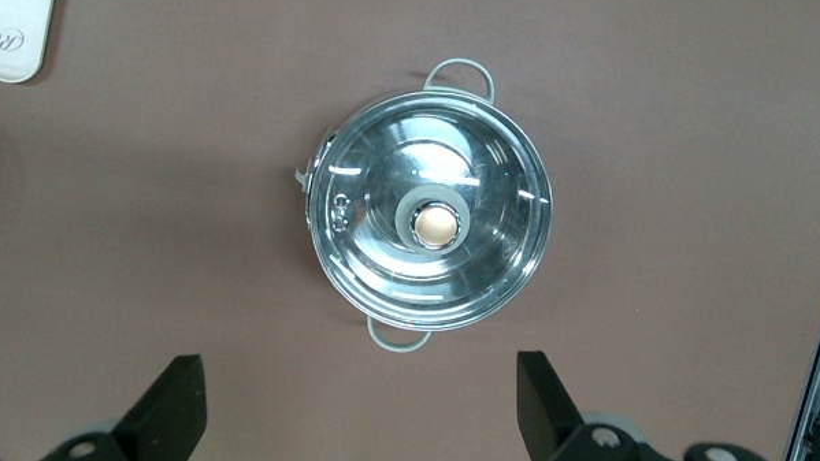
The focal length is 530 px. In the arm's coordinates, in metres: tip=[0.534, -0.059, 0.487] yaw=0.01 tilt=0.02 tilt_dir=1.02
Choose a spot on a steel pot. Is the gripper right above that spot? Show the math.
Steel pot: pixel (427, 190)
Going straight down, the gripper lands at: (378, 187)
Error right in the picture ≈ 0.047 m
Error up in the picture ≈ 0.009 m
Picture right, in the arm's axes = (cos(yaw), sin(yaw)) = (cos(0.01), sin(0.01)) = (1.000, 0.010)
Picture up, in the arm's axes = (-sin(yaw), cos(yaw)) = (-0.010, 1.000)
Move = error right × picture right + error up × picture up = 0.047 × (1.000, 0.010) + 0.009 × (-0.010, 1.000) = (0.047, 0.009) m
New position = tip + move = (0.534, -0.059) + (0.047, 0.009) = (0.581, -0.050) m
Length of the move = √(0.047² + 0.009²) = 0.048 m
Lined up (within 0.02 m)? 0.048 ≥ 0.02, so no
